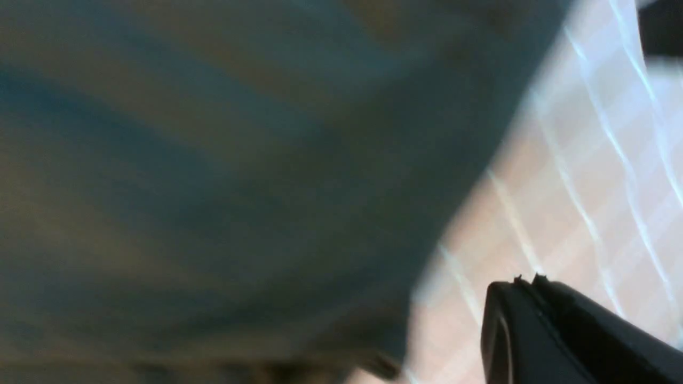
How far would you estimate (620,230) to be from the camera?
0.980ft

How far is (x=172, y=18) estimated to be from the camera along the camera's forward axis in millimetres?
167

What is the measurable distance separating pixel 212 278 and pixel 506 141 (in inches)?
6.32

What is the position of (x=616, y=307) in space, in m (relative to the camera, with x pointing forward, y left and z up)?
(0.300, -0.169, -0.068)

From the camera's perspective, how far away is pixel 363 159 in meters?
0.20

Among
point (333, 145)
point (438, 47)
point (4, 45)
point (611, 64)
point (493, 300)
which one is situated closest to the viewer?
point (493, 300)

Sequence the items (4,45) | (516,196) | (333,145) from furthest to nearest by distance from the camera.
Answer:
1. (516,196)
2. (333,145)
3. (4,45)

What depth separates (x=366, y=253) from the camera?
8.09 inches

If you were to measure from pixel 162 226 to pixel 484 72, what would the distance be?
167mm

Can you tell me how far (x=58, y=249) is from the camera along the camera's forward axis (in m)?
0.15

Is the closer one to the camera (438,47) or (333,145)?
(333,145)

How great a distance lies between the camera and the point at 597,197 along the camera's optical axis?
286mm

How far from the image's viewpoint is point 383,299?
0.692 feet

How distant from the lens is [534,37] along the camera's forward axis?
255mm

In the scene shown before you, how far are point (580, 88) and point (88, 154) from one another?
253 millimetres

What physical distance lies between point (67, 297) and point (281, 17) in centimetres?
12.4

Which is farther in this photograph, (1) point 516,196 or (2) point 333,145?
(1) point 516,196

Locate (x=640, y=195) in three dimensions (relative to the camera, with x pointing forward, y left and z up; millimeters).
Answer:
(308, -189, 2)

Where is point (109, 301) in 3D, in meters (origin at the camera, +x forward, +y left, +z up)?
(0.157, 0.076, -0.033)

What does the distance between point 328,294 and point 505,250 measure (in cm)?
10.4

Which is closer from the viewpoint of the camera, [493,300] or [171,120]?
[493,300]

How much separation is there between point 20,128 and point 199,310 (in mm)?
81

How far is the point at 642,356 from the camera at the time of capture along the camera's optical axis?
0.285 ft
